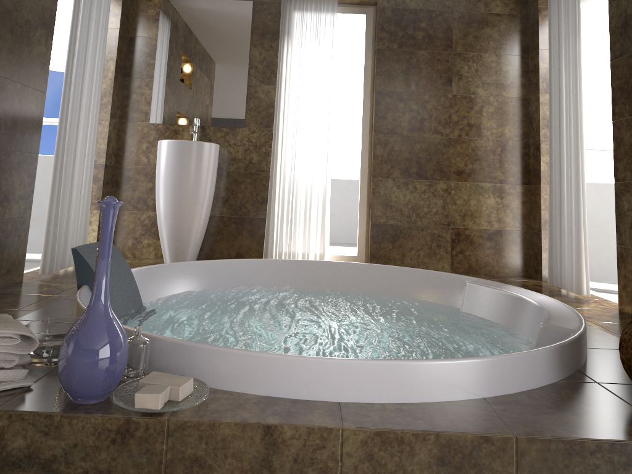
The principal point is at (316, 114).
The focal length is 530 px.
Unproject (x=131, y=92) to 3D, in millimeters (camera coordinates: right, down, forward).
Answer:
(-1508, -175, 4365)

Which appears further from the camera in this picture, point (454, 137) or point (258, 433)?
point (454, 137)

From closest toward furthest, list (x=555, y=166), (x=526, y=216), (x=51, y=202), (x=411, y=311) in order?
(x=411, y=311) < (x=51, y=202) < (x=555, y=166) < (x=526, y=216)

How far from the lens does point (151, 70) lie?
4394 millimetres

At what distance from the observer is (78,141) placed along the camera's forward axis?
3477 millimetres

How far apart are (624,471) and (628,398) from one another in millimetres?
281

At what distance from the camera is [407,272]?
2.74m

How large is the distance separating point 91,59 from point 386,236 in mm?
2541

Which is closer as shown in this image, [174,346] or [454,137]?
[174,346]

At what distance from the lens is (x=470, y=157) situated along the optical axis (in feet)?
14.1

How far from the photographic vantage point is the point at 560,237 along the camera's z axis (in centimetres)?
359

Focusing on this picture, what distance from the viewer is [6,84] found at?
2.73m

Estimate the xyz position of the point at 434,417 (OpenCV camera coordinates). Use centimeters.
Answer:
(24, 62, 109)

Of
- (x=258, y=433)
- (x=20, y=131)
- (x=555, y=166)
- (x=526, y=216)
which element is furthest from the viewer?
(x=526, y=216)

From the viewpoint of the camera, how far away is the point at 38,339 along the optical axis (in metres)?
1.28

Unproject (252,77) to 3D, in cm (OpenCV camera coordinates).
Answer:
(-52, -30, 439)

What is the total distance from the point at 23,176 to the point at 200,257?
64.1 inches

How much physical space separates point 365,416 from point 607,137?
3.56 m

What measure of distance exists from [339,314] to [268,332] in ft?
1.46

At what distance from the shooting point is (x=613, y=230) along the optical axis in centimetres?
384

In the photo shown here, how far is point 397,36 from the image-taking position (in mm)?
4453

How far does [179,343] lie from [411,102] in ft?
11.1

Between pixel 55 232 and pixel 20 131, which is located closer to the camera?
pixel 20 131
